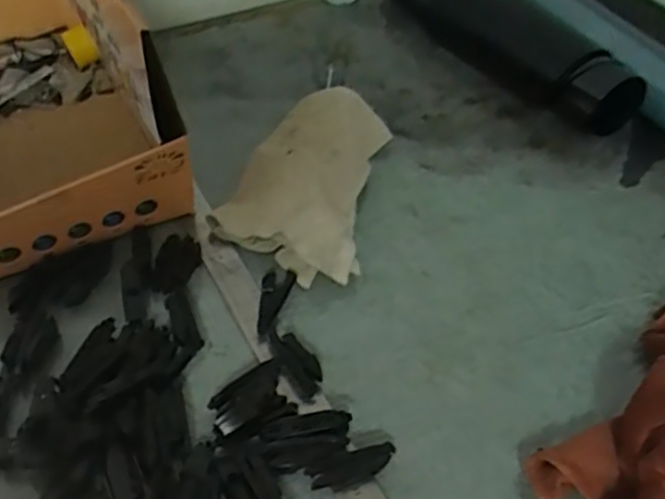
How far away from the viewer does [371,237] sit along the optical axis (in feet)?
2.732

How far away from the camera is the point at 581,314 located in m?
0.782

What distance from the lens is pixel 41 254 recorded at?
0.735 m

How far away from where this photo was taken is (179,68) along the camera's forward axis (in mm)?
1034

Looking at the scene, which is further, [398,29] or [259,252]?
[398,29]

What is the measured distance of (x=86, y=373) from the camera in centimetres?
62.9

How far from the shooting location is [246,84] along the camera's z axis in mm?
1050

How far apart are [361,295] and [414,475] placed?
8.62 inches

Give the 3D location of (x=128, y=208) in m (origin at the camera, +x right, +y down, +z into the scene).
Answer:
(-0.227, -0.046, 0.756)

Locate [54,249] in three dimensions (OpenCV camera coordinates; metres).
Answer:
(-0.306, -0.001, 0.740)

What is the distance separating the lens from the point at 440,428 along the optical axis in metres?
0.657

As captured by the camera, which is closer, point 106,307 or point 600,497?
point 600,497

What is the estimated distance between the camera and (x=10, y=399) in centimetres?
61.5

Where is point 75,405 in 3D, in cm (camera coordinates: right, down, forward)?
(-22.6, 13.7, 58.3)

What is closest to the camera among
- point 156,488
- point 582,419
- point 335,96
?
point 156,488

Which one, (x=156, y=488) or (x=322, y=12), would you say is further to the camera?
(x=322, y=12)

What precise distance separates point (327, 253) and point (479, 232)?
20.7 cm

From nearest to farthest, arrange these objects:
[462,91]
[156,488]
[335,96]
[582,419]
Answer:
[156,488], [582,419], [335,96], [462,91]

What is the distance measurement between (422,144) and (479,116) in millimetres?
131

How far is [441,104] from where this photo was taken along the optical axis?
1.067 metres

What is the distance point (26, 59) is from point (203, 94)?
260 mm

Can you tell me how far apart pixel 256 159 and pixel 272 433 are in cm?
37.0

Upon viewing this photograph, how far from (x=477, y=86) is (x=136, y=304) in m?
0.678
